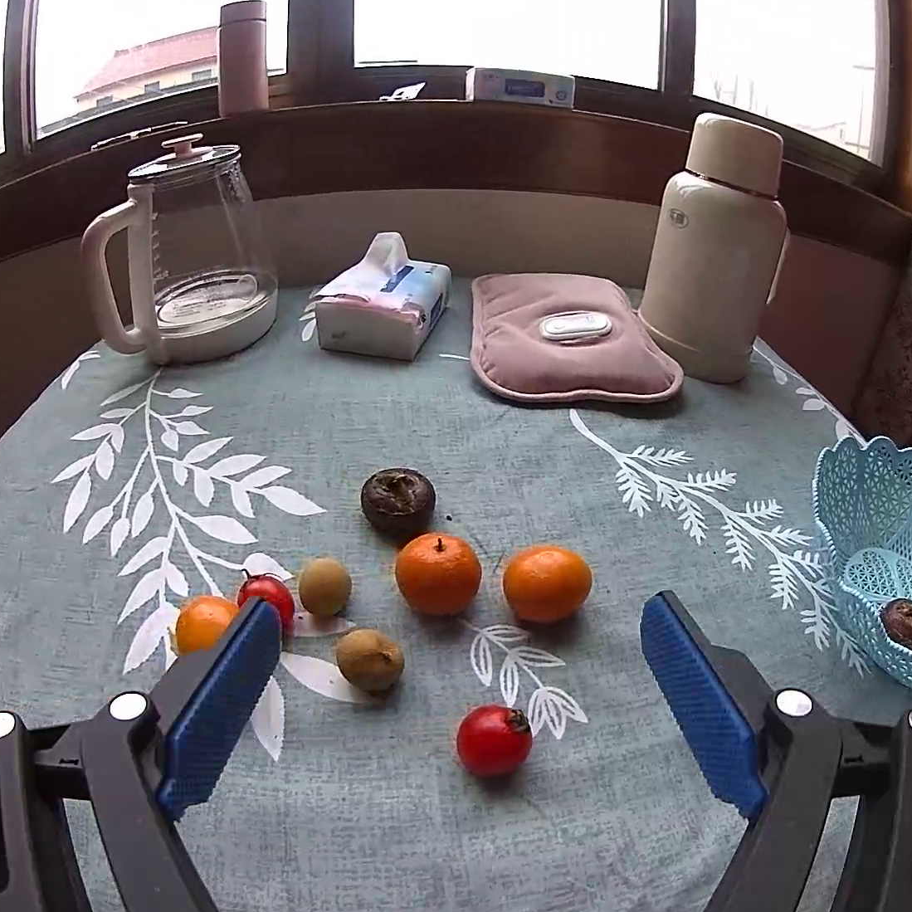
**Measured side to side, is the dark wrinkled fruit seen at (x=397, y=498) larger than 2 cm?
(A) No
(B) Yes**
B

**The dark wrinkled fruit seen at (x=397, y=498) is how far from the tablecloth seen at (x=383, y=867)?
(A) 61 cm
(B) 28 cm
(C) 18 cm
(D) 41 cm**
C

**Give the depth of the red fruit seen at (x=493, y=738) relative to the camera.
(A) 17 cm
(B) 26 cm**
A

